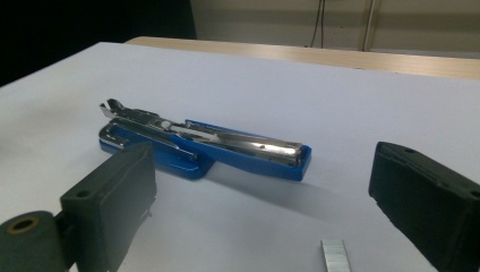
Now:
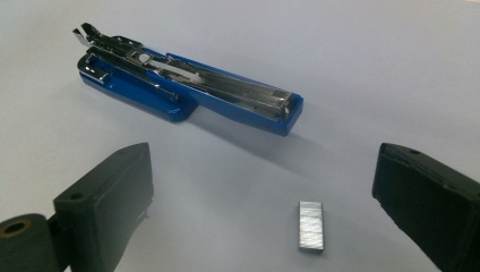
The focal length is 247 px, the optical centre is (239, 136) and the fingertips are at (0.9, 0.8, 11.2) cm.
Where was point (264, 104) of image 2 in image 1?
[278, 154]
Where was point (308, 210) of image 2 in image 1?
[331, 247]
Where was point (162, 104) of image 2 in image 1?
[181, 164]
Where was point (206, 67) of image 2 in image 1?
[223, 129]
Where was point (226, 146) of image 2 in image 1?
[244, 198]
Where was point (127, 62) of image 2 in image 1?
[149, 129]
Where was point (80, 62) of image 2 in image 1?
[102, 131]
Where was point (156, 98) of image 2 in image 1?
[175, 158]
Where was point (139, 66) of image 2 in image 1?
[161, 131]
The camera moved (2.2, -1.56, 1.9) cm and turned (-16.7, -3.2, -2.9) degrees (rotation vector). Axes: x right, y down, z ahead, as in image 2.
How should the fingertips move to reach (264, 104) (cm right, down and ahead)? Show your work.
In image 1: (278, 154)
Lens distortion: small
Corrected for the turn = (278, 154) rotated by (16.7, 3.2, 2.9) degrees = (294, 83)
Shift in x = 294 − 264 = 30 px
Pixels from centre = 294 − 239 = 55 px
Depth = (focal length × move right − pixels from centre × move ahead) / shift = (247 × 2.2 − 55 × 1.9) / 30 = (543.4 − 104.5) / 30 = 438.9 / 30 = 14.6 cm
Right of the camera = (x − centre x) × depth / focal length = (264 − 239) × 14.6 / 247 = 1.5 cm
Down from the camera = (y − centre y) × depth / focal length = (104 − 136) × 14.6 / 247 = -1.9 cm
From the fingertips = (right, down, depth) − fingertips = (1.5, -1.9, 14.6) − (0.9, 0.8, 11.2) = (0.6, -2.7, 3.4) cm
Between the fingers? no
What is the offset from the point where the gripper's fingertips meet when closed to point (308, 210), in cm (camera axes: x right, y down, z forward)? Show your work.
In image 1: (331, 247)
Lens distortion: small
Corrected for the turn = (331, 247) rotated by (16.7, 3.2, 2.9) degrees = (335, 174)
Shift in y = 174 − 210 = -36 px
Pixels from centre = 174 − 136 = 38 px
Depth = (focal length × move down − pixels from centre × move ahead) / shift = (247 × (-1.56) − 38 × 1.9) / (-36) = (-385.32 − 72.2) / (-36) = -457.52 / (-36) = 12.7 cm
Right of the camera = (x − centre x) × depth / focal length = (308 − 239) × 12.7 / 247 = 3.5 cm
Down from the camera = (y − centre y) × depth / focal length = (210 − 136) × 12.7 / 247 = 3.8 cm
From the fingertips = (right, down, depth) − fingertips = (3.5, 3.8, 12.7) − (0.9, 0.8, 11.2) = (2.6, 3.0, 1.5) cm
Between the fingers? no
